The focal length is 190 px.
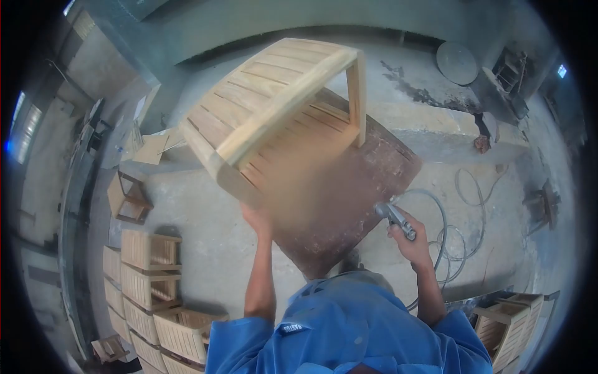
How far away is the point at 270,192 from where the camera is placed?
2.482 feet

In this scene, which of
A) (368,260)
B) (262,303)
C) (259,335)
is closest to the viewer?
(259,335)

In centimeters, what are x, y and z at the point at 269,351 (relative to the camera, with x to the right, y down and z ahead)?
(-4.6, 23.8, 20.1)

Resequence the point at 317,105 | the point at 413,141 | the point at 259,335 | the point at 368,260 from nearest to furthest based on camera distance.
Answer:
the point at 259,335
the point at 317,105
the point at 413,141
the point at 368,260

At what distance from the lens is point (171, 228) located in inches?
62.63

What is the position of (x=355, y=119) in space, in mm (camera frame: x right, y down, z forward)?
(197, -250, 647)

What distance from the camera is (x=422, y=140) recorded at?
1.09 m

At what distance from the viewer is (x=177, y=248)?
1.49 meters

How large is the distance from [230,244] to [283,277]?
1.643ft

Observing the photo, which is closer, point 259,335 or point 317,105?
point 259,335

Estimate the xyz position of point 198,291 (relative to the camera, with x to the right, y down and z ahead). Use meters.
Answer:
(-0.952, 0.954, 1.390)

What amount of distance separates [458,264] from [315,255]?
1.32m

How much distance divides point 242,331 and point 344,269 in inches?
42.44

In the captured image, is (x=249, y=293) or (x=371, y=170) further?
(x=371, y=170)

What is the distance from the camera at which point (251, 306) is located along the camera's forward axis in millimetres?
367

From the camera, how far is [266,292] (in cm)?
39.6

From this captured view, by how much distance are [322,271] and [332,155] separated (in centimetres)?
46.1

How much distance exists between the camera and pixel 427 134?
1033mm

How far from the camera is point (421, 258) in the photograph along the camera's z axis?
31.4 cm

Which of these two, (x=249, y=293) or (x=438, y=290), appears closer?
(x=438, y=290)

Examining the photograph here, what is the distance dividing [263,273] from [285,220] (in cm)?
34.5

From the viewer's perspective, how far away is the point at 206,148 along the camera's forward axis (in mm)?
352

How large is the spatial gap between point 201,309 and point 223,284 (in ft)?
1.45
